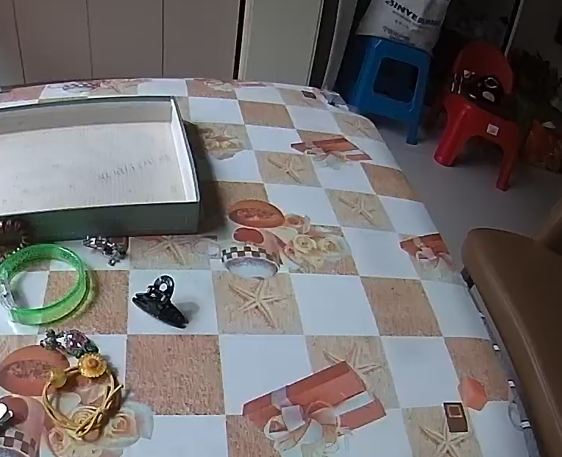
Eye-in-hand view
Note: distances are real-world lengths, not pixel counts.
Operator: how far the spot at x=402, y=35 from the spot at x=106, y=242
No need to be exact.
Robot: 67 inches
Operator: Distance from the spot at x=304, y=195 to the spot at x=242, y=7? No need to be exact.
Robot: 58 inches
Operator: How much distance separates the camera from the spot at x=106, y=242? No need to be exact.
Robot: 14 inches
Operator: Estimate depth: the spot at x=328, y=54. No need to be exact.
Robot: 68 inches
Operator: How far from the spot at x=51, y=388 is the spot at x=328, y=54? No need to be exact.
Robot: 67 inches
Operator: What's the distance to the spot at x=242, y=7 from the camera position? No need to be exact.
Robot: 65 inches
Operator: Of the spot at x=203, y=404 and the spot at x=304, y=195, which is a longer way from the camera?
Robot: the spot at x=304, y=195
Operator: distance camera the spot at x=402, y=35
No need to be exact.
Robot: 66 inches
